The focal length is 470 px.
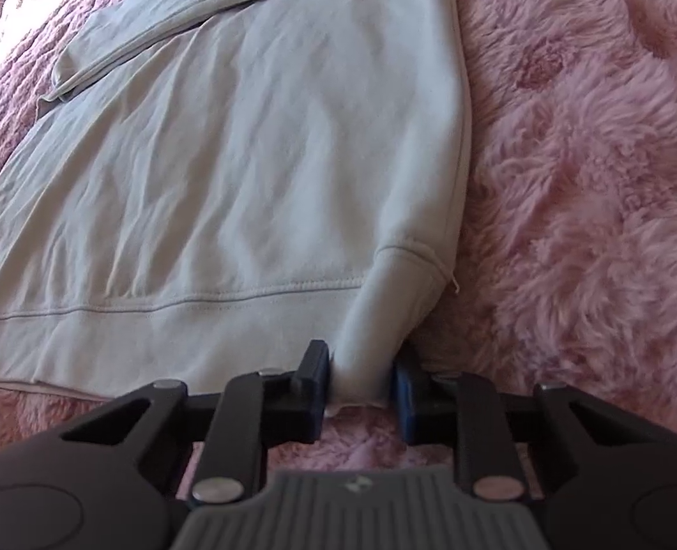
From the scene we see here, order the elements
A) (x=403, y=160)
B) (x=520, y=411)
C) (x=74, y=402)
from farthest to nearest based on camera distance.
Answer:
(x=74, y=402)
(x=403, y=160)
(x=520, y=411)

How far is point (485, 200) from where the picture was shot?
0.535 feet

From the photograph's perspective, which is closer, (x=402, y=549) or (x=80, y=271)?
(x=402, y=549)

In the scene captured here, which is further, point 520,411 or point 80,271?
point 80,271

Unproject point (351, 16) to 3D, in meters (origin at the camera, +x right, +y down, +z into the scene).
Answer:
(0.007, -0.156, 0.261)

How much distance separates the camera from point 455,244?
0.154 metres

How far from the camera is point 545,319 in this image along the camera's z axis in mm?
132

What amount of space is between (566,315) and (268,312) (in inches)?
4.46

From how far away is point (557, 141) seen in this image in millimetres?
157

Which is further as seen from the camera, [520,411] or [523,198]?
[523,198]

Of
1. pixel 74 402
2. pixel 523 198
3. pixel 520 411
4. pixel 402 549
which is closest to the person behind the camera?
pixel 402 549

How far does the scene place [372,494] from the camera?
59mm

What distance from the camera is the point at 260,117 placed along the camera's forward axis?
0.250 metres

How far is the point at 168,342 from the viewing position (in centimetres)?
21.1

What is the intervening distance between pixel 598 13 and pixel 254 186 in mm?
187

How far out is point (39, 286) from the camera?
276mm

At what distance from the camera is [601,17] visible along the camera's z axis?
0.170 metres

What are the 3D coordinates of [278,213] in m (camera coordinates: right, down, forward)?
(-0.027, -0.027, 0.214)

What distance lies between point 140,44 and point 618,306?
448 millimetres

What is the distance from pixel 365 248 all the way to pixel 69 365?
17.6 cm

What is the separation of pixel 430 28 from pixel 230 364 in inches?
7.34

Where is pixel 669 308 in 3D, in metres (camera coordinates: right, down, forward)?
(0.093, 0.011, 0.112)

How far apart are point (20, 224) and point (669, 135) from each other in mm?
425
